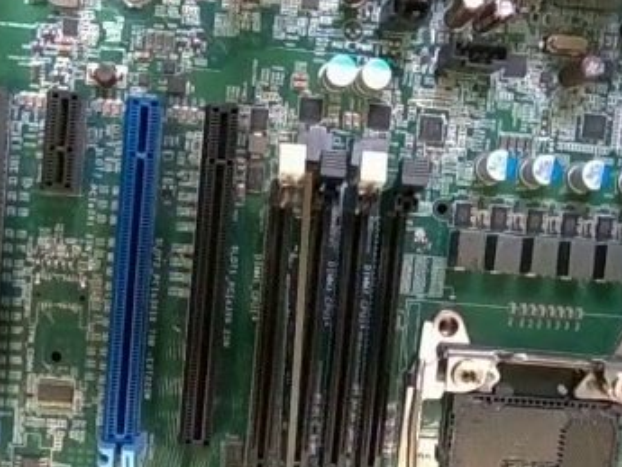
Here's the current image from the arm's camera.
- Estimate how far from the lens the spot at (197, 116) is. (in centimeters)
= 19.4
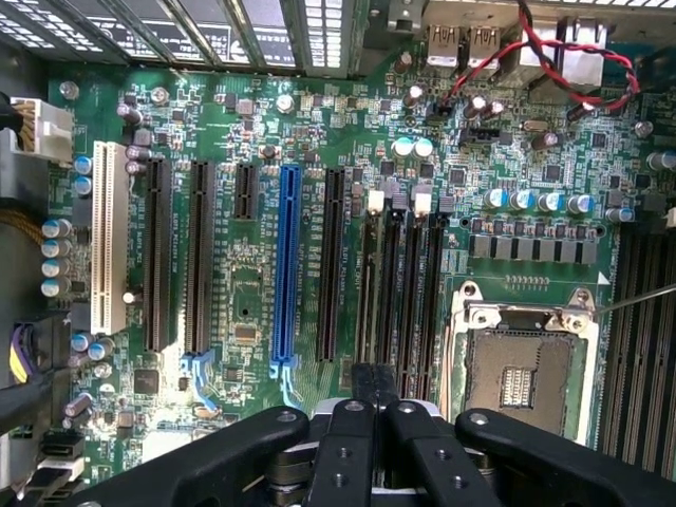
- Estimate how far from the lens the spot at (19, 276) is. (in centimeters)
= 18.8
